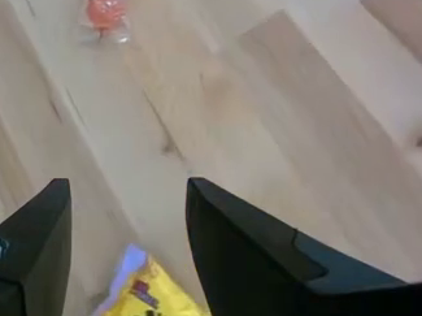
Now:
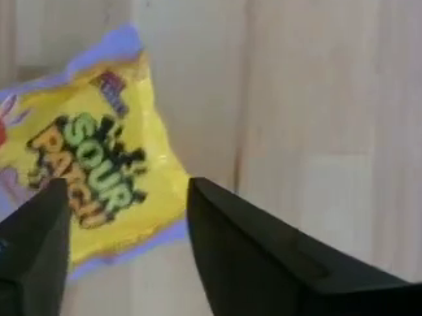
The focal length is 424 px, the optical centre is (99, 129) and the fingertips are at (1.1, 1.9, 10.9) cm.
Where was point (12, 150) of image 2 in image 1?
out of view
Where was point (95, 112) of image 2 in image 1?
[140, 312]
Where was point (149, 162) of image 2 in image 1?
out of view
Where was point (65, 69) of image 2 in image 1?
[111, 291]
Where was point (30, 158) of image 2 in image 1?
out of view
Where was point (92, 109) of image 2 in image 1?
[138, 311]
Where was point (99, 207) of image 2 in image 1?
out of view
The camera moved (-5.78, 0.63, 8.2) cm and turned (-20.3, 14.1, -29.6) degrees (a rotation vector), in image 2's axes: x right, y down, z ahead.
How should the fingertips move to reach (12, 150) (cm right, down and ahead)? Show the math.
Same point in image 1: out of view, so can't triangulate
Depth ≈ 14.5 cm
Right of the camera = (x - centre x) · depth / focal length = (12 - 99) · 14.5 / 424 = -3.0 cm
Down from the camera = (y - centre y) · depth / focal length = (150 - 129) · 14.5 / 424 = 0.7 cm
Offset = (right, down, depth) - fingertips = (-3.0, 0.7, 14.5) - (1.1, 1.9, 10.9) = (-4.1, -1.2, 3.6) cm
Between the fingers? no
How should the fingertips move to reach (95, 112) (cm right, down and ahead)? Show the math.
Same point in image 1: (140, 312)
Lens distortion: small
Without the rotation = (140, 312) rotated by (20.3, -14.1, 29.6) degrees = (-15, 130)
Parallax in x = -15 - 95 = -110 px
Pixels from centre = -15 - 99 = -114 px
Depth = (focal length · move right - pixels from centre · move ahead) / parallax = (424 · (-5.78) - (-114) · 8.2) / (-110) = (-2450.72 - (-934.8)) / (-110) = -1515.92 / (-110) = 13.8 cm
Right of the camera = (x - centre x) · depth / focal length = (95 - 99) · 13.8 / 424 = -0.1 cm
Down from the camera = (y - centre y) · depth / focal length = (112 - 129) · 13.8 / 424 = -0.6 cm
Offset = (right, down, depth) - fingertips = (-0.1, -0.6, 13.8) - (1.1, 1.9, 10.9) = (-1.2, -2.5, 2.9) cm
Between the fingers? no
